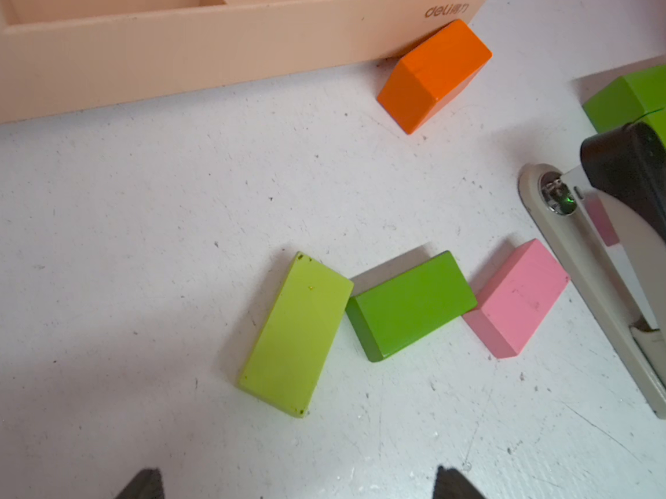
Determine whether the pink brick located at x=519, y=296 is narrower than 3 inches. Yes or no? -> yes
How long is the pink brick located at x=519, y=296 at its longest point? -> about 2.4 inches
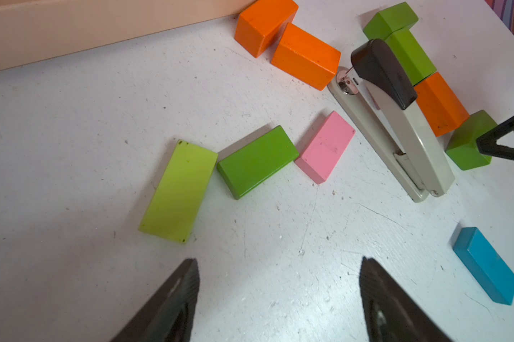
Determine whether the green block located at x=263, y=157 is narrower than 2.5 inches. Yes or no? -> yes
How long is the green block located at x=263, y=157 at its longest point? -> about 2.3 inches
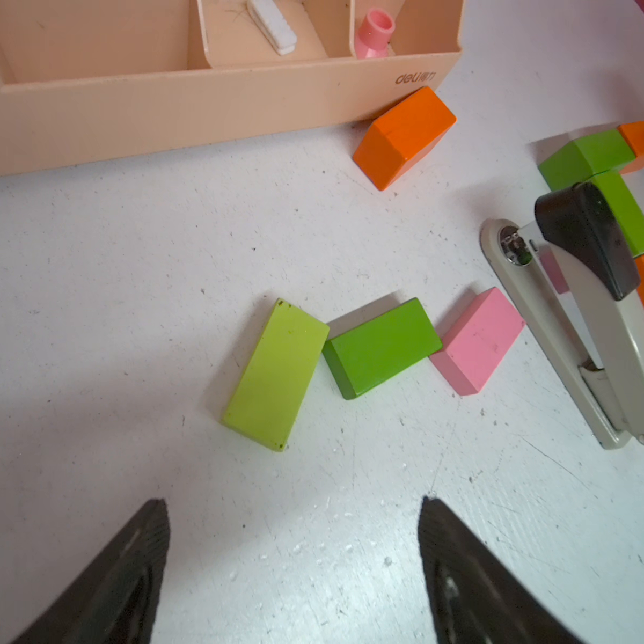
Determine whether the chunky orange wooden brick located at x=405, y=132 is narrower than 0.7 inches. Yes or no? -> no
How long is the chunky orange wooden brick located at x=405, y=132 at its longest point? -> about 2.5 inches
